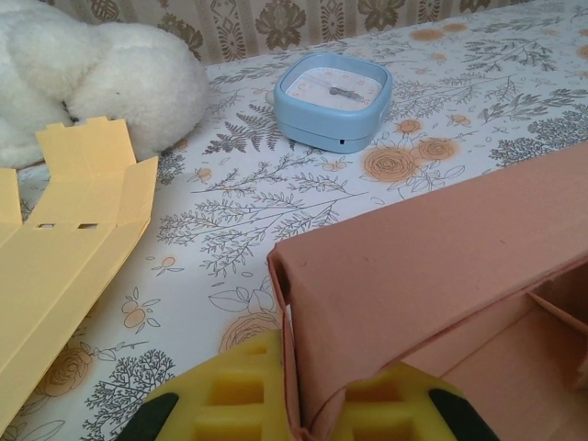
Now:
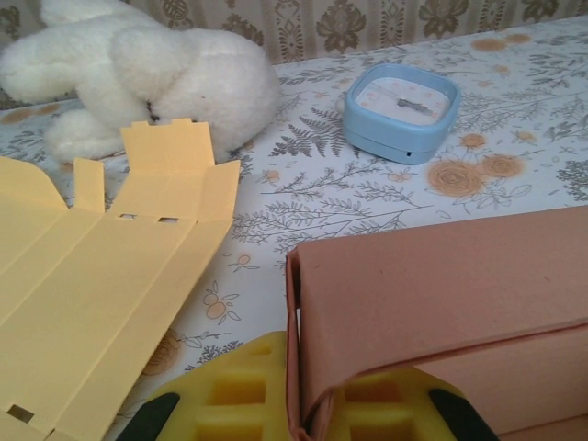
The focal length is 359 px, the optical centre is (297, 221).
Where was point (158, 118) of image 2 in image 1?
[77, 119]
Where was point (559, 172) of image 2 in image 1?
[492, 151]
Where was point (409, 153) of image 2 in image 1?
[342, 141]
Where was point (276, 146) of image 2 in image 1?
[210, 144]
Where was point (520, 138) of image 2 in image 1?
[455, 121]
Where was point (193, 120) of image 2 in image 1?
[110, 118]
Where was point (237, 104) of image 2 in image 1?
[157, 99]
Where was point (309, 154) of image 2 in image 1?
[243, 150]
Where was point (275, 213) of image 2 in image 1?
[204, 212]
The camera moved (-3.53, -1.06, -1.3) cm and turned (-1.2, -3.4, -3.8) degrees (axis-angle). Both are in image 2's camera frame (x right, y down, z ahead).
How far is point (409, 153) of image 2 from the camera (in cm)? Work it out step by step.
Same point in image 1: (342, 141)
Lens distortion: small
Without the rotation = (342, 141) rotated by (1.2, 3.4, 3.8) degrees = (370, 136)
Parallax in x = 370 − 409 = -39 px
Pixels from centre = 370 − 297 = 73 px
Depth = (focal length × move right − pixels from centre × move ahead) ÷ parallax = (359 × (-3.53) − 73 × (-1.3)) ÷ (-39) = (-1267.27 − (-94.9)) ÷ (-39) = -1172.37 ÷ (-39) = 30.1 cm
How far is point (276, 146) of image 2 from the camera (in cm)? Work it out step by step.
Same point in image 1: (210, 144)
Lens distortion: small
Without the rotation = (210, 144) rotated by (1.2, 3.4, 3.8) degrees = (237, 132)
Parallax in x = 237 − 276 = -39 px
Pixels from centre = 237 − 297 = -60 px
Depth = (focal length × move right − pixels from centre × move ahead) ÷ parallax = (359 × (-3.53) − (-60) × (-1.3)) ÷ (-39) = (-1267.27 − 78) ÷ (-39) = -1345.27 ÷ (-39) = 34.5 cm
